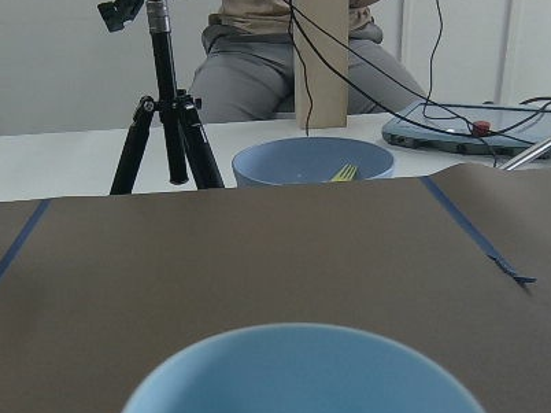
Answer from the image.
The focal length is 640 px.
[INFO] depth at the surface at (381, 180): 0.68 m
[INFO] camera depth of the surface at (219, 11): 1.68 m
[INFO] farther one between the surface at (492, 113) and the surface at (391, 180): the surface at (492, 113)
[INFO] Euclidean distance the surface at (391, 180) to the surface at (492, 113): 0.61 m
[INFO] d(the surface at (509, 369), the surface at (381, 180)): 0.33 m
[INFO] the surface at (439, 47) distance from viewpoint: 2.57 m
